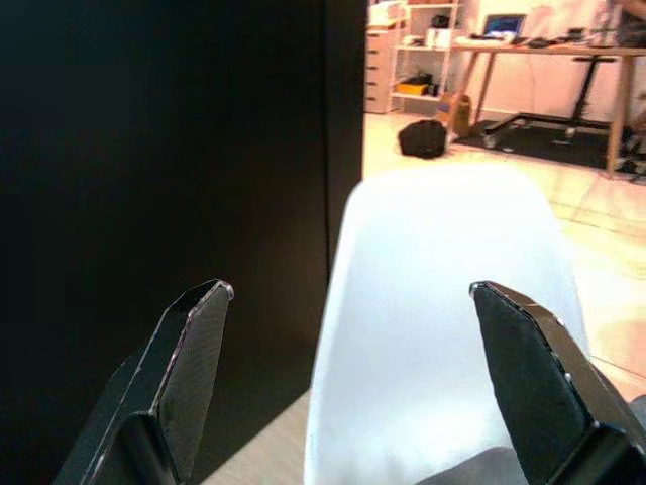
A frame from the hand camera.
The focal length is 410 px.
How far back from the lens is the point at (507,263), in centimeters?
The camera is 47.9 cm from the point at (507,263).
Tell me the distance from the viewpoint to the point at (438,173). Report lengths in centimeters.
Around 46.5 cm.
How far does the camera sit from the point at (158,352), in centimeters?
7.6 cm.
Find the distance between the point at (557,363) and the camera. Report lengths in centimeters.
It's 7.4 cm away.
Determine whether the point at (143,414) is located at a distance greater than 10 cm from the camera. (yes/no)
No.
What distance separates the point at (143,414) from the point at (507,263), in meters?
Somewhere around 0.479 m.
